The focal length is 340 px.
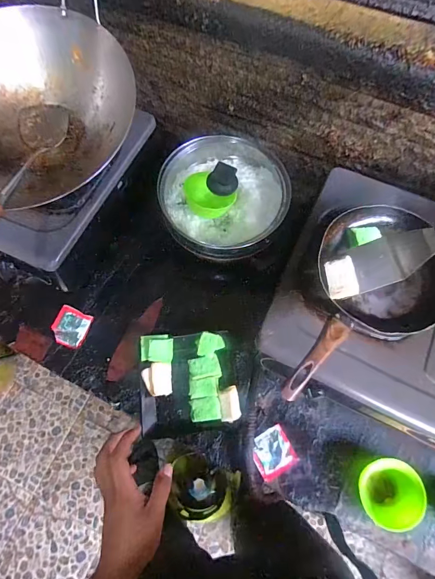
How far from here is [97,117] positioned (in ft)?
2.223

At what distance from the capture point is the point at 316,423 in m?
0.688

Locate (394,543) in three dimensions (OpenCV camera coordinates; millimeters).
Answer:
(322, 462, 625)

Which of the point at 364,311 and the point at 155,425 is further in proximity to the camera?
the point at 155,425

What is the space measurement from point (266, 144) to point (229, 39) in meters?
0.233

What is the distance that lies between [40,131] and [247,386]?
67.2cm

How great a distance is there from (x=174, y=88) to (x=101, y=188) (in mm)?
319

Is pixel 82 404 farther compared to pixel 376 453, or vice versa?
pixel 82 404

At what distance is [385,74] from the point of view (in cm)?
57.0

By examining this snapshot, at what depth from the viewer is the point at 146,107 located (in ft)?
2.890

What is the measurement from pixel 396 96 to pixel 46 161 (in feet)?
2.132

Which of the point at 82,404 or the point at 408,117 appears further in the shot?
the point at 82,404

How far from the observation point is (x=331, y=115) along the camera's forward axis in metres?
0.687

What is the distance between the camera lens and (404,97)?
1.926 ft

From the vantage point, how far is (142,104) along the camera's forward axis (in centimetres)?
87.5

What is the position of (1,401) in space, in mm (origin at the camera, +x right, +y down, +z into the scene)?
(-826, 428, 1313)

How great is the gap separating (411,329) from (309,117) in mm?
467

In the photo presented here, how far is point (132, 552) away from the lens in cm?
41.6

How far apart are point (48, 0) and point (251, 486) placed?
1.104 meters

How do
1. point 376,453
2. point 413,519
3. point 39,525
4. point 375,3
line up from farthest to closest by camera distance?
1. point 39,525
2. point 376,453
3. point 413,519
4. point 375,3

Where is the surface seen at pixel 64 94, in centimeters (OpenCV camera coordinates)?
(-30.8, -39.3, 69.4)

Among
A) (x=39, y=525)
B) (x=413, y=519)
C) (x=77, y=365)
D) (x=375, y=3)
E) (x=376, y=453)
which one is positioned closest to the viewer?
(x=375, y=3)

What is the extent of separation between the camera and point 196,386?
0.706 m
